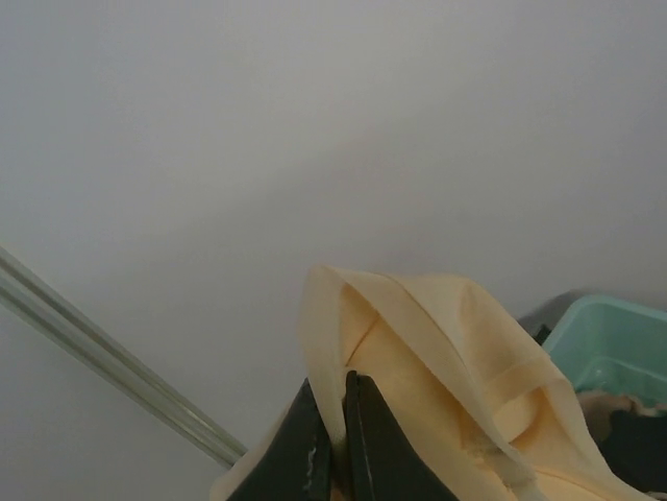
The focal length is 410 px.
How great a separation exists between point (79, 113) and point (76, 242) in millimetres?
138

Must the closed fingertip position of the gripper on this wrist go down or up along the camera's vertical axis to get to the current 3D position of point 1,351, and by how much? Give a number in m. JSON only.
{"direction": "down", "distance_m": 0.063}

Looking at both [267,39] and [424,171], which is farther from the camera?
[424,171]

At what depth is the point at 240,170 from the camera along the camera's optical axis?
37.7 cm

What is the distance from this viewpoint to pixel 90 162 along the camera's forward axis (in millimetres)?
361

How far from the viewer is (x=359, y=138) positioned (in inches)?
14.51

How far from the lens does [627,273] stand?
508 millimetres

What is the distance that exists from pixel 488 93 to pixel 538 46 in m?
0.051

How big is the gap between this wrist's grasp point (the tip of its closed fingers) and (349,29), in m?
0.302

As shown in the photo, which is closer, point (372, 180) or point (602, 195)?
point (372, 180)

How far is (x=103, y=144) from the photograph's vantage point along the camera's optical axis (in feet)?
1.157

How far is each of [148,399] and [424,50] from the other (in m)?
0.517

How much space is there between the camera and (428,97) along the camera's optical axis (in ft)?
1.156

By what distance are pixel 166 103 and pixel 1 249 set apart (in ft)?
0.784

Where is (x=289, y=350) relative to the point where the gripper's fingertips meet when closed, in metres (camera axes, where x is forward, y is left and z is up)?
(0.437, 0.061, -0.094)

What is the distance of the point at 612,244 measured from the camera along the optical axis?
0.476 m

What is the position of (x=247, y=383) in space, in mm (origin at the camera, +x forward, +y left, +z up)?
(566, 122, -183)

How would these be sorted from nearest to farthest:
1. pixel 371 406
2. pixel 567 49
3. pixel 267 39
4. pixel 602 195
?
pixel 371 406 < pixel 267 39 < pixel 567 49 < pixel 602 195

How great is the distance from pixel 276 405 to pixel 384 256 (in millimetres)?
303

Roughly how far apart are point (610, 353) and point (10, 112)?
67.6 cm

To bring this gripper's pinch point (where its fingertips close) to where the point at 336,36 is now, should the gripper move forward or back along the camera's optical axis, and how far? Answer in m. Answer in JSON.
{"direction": "forward", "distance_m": 0.221}

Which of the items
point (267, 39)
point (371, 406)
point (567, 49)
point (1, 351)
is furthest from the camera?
point (1, 351)

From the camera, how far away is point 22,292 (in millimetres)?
422

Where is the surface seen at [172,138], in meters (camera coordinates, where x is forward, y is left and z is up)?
(0.354, 0.142, 0.099)

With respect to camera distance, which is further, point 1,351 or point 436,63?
point 1,351

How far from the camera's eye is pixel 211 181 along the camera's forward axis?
14.99 inches

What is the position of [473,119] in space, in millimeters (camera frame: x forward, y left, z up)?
(368, -126, 120)
